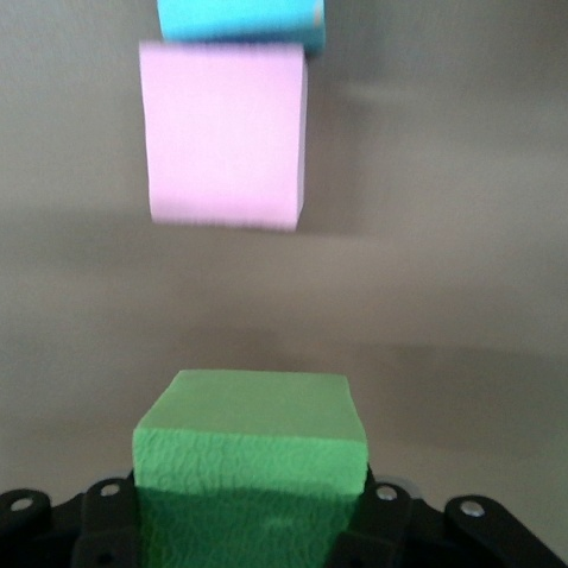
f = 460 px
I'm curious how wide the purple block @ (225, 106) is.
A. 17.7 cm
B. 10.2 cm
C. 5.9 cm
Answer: C
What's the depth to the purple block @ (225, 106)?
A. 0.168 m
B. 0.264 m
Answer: A
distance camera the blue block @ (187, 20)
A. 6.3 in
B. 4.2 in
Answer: A
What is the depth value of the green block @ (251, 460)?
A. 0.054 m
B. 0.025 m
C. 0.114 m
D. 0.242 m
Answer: C
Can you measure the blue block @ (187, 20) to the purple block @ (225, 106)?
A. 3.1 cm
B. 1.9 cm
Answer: A
